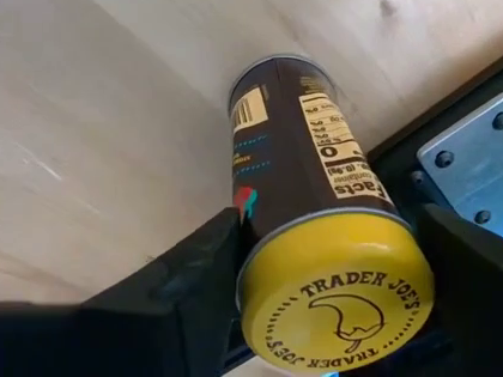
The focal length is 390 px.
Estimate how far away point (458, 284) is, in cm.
8.3
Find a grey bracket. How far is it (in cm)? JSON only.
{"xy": [480, 159], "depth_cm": 18.8}
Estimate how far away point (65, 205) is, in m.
0.194
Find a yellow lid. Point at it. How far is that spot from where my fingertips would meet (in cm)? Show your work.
Where the fingertips would meet: pixel (324, 228), depth ≈ 10.9 cm
Yellow lid: pixel (337, 289), depth ≈ 8.3 cm
Forward = object depth - fingertip depth = 8.3 - 10.9 = -2.6 cm
Right of the fingertips ≈ 0.0 cm
Down from the fingertips ≈ 0.8 cm
Distance = √(forward² + right² + down²) = √((-2.6)² + 0.0² + 0.8²) = 2.7 cm
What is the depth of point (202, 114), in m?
0.177
